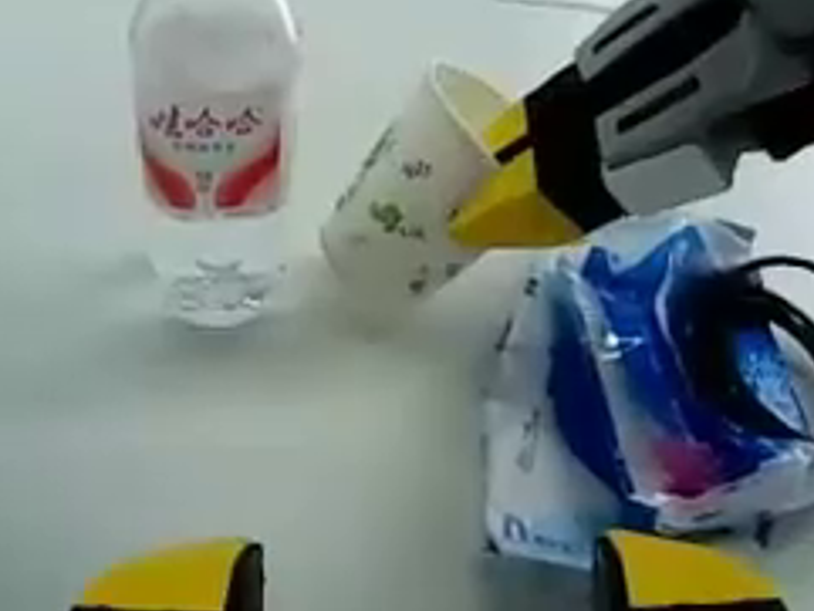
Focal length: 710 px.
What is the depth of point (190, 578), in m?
0.091
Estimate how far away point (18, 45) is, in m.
0.395
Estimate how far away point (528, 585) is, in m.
0.213
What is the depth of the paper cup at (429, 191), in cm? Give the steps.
Physical size ≈ 9.6 cm
Edges: (362, 301), (493, 89)
Apparent size = √((493 − 362)² + (301 − 89)²) = 249 px
Distance = focal length × physical size ÷ apparent size = 710 × 9.6 ÷ 249 = 27.4 cm
